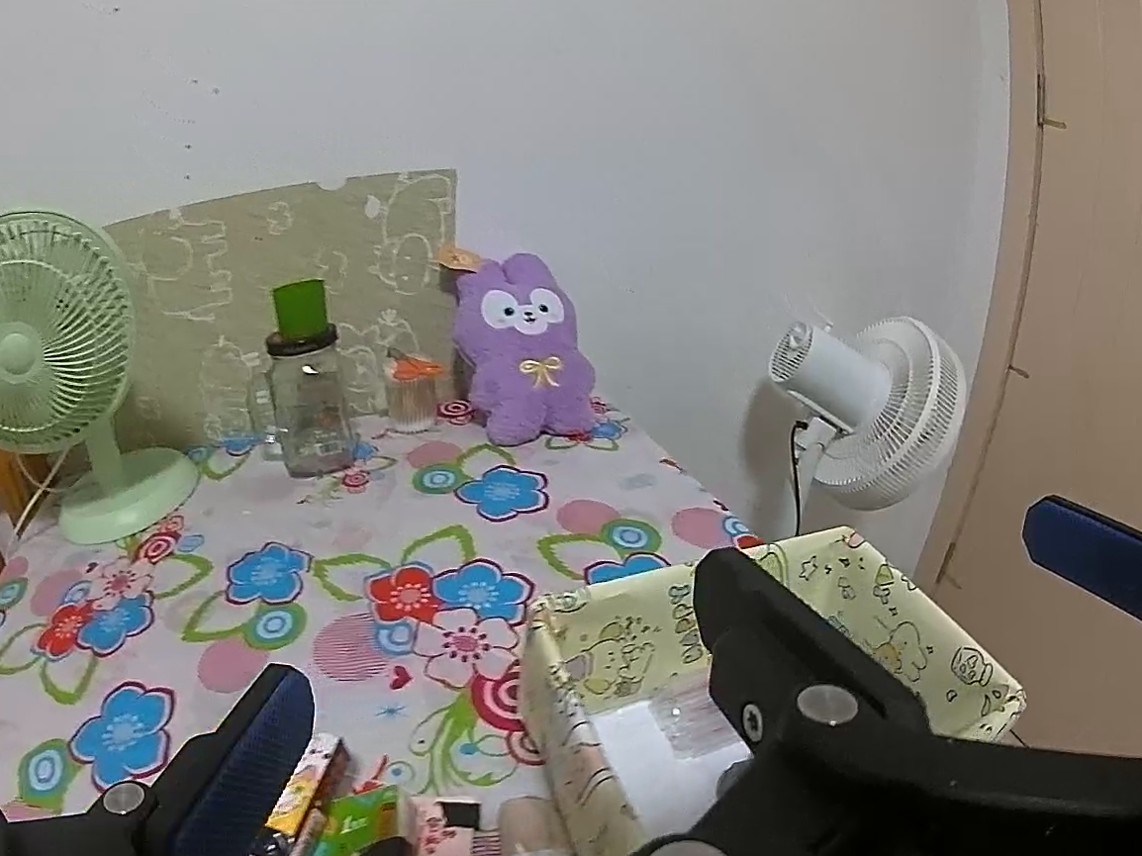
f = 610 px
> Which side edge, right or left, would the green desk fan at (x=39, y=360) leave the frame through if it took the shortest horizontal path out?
left
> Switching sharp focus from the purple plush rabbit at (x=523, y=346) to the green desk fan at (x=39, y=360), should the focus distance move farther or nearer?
nearer
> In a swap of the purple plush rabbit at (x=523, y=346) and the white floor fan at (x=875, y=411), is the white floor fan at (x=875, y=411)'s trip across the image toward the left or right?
left
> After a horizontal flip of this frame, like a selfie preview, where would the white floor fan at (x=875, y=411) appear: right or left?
left
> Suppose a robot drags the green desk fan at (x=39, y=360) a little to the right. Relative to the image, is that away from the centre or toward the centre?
toward the centre
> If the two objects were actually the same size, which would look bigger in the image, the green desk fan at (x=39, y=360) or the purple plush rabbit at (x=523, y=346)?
the green desk fan
